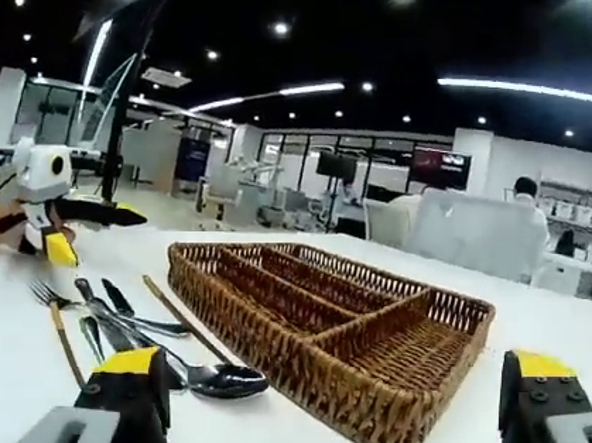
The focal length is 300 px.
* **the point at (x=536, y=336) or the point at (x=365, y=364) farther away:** the point at (x=536, y=336)
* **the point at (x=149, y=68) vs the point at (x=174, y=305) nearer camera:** the point at (x=174, y=305)
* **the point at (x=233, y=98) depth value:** 474.1 cm
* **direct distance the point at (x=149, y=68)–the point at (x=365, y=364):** 506.9 cm
